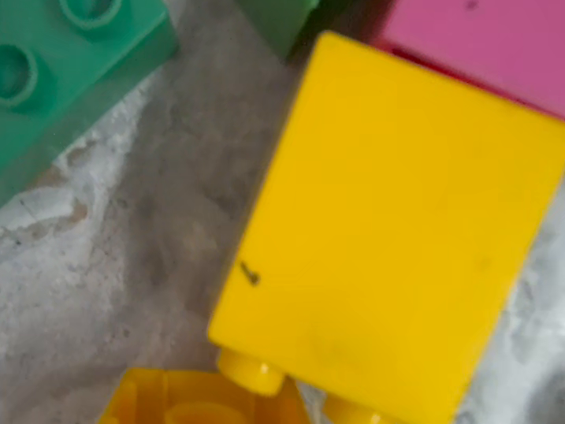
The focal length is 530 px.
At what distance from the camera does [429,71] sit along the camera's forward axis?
70mm

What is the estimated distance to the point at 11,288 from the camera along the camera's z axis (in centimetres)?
9.4

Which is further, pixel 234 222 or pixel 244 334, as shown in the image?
pixel 234 222

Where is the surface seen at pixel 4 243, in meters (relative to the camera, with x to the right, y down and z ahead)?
(-0.054, 0.006, 0.093)

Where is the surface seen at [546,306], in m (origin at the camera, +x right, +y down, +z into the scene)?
(0.044, 0.016, 0.105)

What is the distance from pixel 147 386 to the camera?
9.0 cm

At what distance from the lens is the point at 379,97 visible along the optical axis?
0.227ft

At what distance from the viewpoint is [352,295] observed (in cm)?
6.9

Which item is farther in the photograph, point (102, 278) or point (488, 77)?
point (102, 278)

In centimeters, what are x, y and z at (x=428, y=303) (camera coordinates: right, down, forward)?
(1.7, 1.1, 7.1)

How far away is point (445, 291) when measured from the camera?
0.232 ft

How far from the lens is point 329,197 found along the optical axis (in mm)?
69

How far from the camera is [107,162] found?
95 mm

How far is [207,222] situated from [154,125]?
0.019 metres

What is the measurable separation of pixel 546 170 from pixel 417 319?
2.2cm

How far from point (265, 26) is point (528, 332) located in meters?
0.067

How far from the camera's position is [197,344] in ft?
0.321

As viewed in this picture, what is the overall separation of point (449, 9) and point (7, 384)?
9.3cm

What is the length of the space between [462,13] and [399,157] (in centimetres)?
1.7

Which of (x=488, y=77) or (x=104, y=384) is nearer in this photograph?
(x=488, y=77)

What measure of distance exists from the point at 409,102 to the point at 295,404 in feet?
0.147
